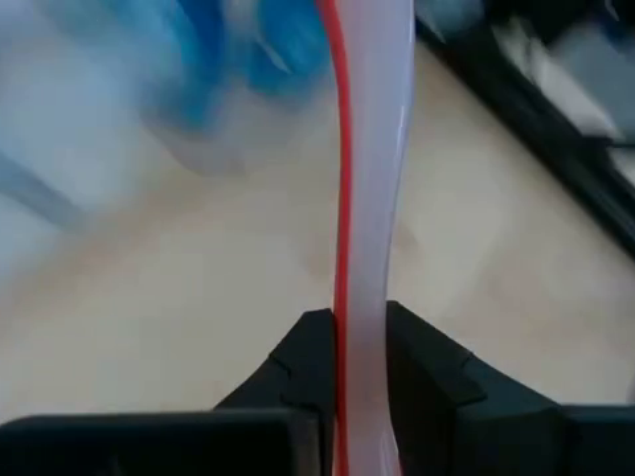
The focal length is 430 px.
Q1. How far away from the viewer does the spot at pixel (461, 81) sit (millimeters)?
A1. 480 mm

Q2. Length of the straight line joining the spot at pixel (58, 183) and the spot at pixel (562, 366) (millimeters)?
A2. 427 mm

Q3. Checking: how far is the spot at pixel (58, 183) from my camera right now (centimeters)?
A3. 28.4 cm

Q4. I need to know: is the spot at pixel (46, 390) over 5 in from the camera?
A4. yes

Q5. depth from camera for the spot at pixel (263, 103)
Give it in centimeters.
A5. 37.1 cm

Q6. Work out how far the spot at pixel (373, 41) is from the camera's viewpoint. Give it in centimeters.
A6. 9.2 cm

